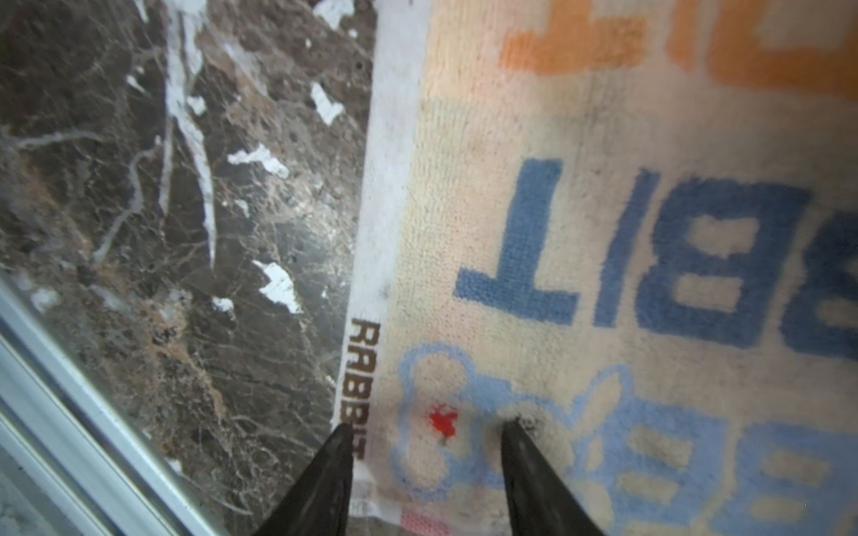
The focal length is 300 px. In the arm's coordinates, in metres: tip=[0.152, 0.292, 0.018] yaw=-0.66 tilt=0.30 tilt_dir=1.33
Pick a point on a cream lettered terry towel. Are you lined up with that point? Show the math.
Cream lettered terry towel: at (606, 283)
Where the gripper would land: (426, 423)
Error right in the picture ≈ 0.052 m
Error up in the picture ≈ 0.047 m
Picture right, in the arm's axes = (cos(yaw), sin(yaw)) = (cos(-0.66), sin(-0.66)) = (0.790, -0.613)
Picture up, in the arm's axes = (-sin(yaw), cos(yaw)) = (0.613, 0.790)
Move = error right * picture right + error up * picture up = 0.052 * (0.790, -0.613) + 0.047 * (0.613, 0.790) = (0.070, 0.005) m
New position = tip + move = (0.152, 0.292) + (0.070, 0.005) = (0.222, 0.297) m
Distance to move = sqrt(0.070^2 + 0.005^2) = 0.070 m
Lined up (within 0.02 m)? 0.070 >= 0.02, so no
